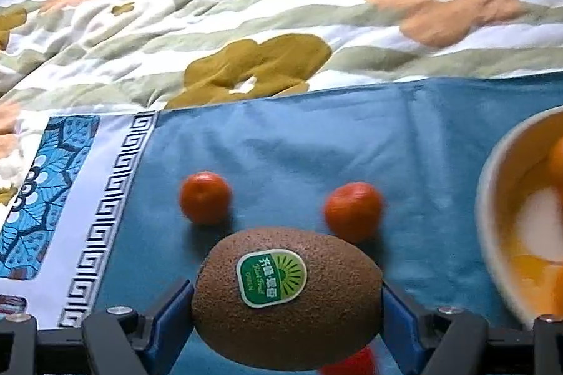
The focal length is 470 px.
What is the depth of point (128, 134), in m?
0.416
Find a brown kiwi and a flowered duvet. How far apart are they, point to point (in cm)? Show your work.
Brown kiwi: at (322, 311), depth ≈ 11.9 cm
Flowered duvet: at (325, 1), depth ≈ 84.2 cm
Offset across the image ≈ 38.4 cm
Depth offset = 84.2 − 11.9 = 72.3 cm
Distance = √(offset across the image² + depth offset²) = √(38.4² + 72.3²) = 81.9 cm
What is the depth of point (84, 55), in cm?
94.7
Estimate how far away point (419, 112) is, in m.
0.354
